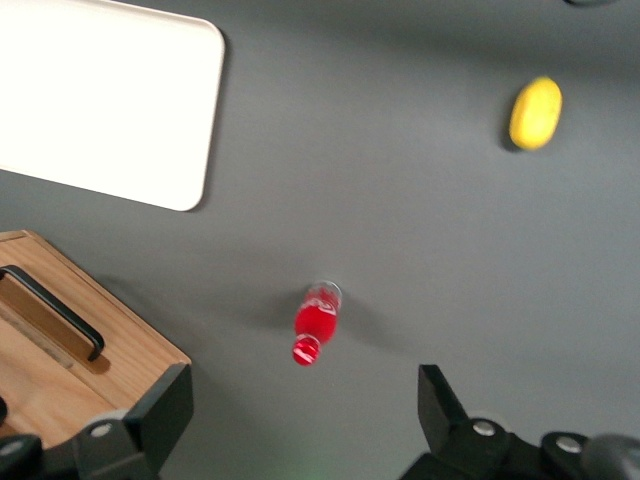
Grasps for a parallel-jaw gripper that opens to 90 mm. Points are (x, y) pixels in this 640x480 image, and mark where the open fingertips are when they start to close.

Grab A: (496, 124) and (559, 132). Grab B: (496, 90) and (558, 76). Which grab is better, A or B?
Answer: A

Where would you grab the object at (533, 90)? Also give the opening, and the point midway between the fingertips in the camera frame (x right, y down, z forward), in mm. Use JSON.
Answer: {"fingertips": [[500, 114], [562, 115]], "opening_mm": 79, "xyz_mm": [273, -166, 505]}

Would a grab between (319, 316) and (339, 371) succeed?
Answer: No

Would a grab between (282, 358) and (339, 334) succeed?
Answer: Yes

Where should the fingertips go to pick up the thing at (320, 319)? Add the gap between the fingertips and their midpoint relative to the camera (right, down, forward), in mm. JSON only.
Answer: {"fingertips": [[292, 326], [331, 347]], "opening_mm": 51, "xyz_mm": [-14, 112, 448]}

